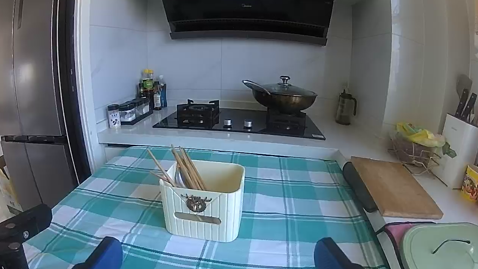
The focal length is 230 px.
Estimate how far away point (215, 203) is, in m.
0.431
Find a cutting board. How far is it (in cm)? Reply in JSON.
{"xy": [392, 186], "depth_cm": 50.9}
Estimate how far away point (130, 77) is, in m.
1.178
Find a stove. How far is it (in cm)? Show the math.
Pixel: (209, 116)
Opposite edges: (173, 113), (314, 123)
Apparent span = √((314 - 173)² + (123 - 113)²) = 141 px
True span ≈ 71.1 cm
Depth = focal length × true span / apparent span = 230 × 71.1 / 141 = 116.0 cm
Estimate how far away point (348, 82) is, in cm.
117.7
